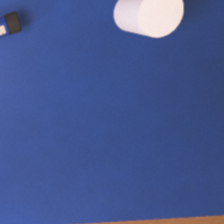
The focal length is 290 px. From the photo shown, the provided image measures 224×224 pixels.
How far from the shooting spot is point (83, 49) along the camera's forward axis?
0.295m

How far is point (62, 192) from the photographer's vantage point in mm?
346

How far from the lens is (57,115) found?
0.310m

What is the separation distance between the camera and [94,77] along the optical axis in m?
0.309

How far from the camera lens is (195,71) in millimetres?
342

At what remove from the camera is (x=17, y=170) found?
0.318 metres
